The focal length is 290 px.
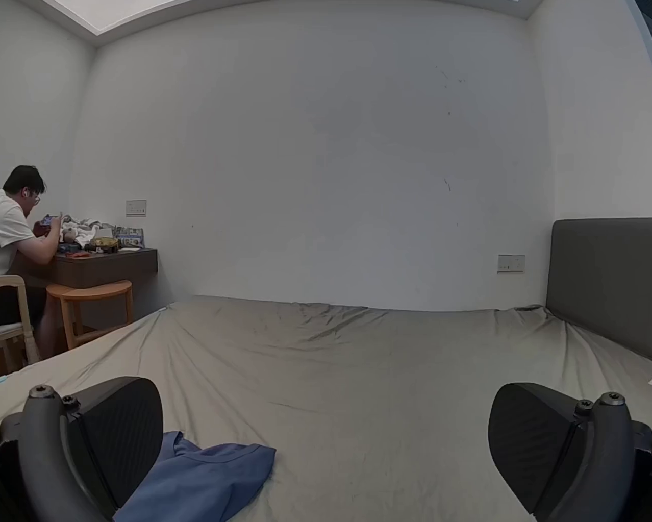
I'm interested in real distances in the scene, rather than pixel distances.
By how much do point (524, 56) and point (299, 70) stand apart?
54.71 inches

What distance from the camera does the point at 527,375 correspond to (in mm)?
699

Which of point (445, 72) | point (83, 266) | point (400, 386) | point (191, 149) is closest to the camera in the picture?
point (400, 386)

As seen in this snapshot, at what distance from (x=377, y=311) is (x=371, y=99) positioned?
3.551 ft

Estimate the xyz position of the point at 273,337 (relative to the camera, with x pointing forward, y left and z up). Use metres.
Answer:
(1.046, 0.193, -0.285)

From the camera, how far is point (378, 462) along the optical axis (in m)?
0.448

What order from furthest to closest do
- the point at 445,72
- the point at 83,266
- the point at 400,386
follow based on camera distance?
the point at 445,72
the point at 83,266
the point at 400,386

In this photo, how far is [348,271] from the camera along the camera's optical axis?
1452 millimetres

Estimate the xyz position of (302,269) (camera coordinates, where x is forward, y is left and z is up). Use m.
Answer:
(1.475, 0.118, -0.045)

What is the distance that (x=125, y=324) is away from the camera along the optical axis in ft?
3.832

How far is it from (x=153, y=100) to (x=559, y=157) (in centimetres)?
246.6

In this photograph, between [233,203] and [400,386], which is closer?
[400,386]

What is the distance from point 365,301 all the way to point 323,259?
301 millimetres

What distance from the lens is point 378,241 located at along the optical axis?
1421 mm

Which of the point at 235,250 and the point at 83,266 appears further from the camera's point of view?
the point at 235,250

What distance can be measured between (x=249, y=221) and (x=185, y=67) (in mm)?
1098

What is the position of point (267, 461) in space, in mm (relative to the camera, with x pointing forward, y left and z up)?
(435, 104, -358)

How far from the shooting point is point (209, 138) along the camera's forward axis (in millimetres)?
1440

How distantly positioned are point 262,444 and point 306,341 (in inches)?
21.34

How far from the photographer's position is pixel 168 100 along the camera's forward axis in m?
1.434

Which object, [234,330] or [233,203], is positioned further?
[233,203]

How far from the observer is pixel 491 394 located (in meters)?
0.641

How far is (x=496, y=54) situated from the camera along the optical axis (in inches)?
48.06
